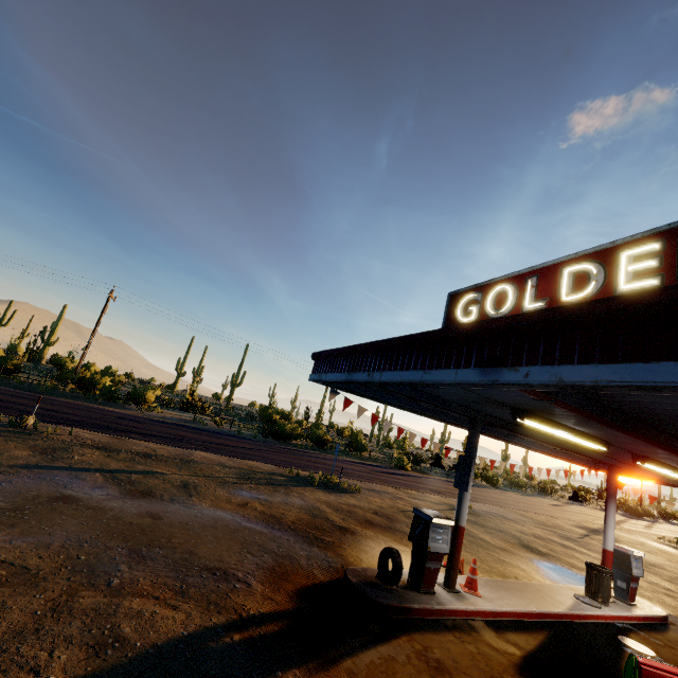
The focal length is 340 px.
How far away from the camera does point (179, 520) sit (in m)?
7.92

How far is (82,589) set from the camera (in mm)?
4797

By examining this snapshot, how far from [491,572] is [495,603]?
3.08 metres

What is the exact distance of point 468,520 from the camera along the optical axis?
16.3 meters

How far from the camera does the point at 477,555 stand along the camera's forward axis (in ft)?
38.0

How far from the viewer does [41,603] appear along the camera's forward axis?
4.35 metres

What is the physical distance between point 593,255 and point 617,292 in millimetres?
843

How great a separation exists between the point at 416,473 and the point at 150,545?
29.1m

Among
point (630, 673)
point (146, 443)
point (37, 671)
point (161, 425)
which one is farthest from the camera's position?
point (161, 425)

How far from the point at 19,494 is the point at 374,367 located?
7908 millimetres

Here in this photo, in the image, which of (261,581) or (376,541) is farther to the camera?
(376,541)

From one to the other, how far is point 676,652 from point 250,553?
10544 mm

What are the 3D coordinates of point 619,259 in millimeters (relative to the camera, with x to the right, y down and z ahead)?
(4278, -1221, 5176)

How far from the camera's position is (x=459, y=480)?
8320mm

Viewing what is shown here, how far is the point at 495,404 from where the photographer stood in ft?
22.9

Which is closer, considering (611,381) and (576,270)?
(611,381)

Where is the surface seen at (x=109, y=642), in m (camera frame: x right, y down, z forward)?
(-2.71, 3.58, 4.00)

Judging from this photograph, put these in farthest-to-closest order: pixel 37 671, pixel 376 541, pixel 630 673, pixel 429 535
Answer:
pixel 376 541 → pixel 429 535 → pixel 630 673 → pixel 37 671

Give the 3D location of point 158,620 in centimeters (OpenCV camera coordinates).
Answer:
(-242, 378, 455)

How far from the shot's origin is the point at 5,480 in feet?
25.0

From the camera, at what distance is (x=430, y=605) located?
6695 millimetres

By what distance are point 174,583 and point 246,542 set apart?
92.9 inches

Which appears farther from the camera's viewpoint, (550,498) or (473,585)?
(550,498)
